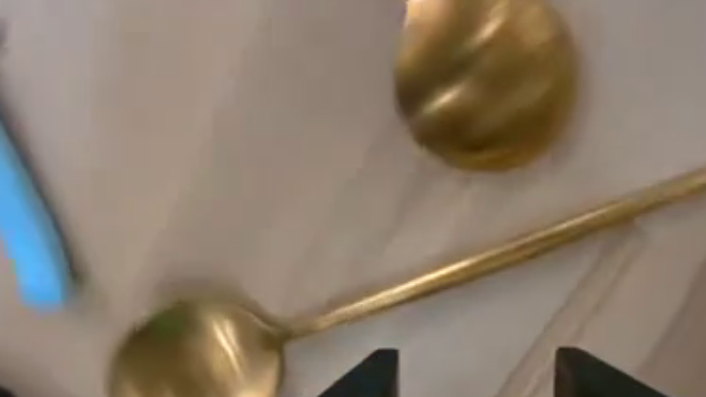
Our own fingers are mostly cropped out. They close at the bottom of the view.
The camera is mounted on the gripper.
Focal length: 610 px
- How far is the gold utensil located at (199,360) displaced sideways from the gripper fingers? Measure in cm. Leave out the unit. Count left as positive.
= +8.2
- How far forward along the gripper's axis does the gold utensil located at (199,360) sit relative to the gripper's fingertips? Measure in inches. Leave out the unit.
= 2.9
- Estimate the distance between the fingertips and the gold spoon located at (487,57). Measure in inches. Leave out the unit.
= 3.6
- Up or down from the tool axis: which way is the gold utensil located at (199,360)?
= down
